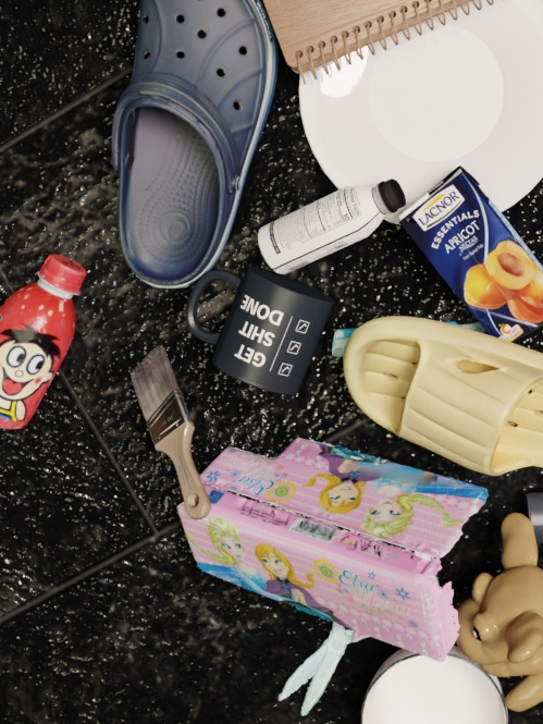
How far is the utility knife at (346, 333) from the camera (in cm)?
79.0
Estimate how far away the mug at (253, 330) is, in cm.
76.7
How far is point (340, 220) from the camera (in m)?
0.737
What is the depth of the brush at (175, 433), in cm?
77.5
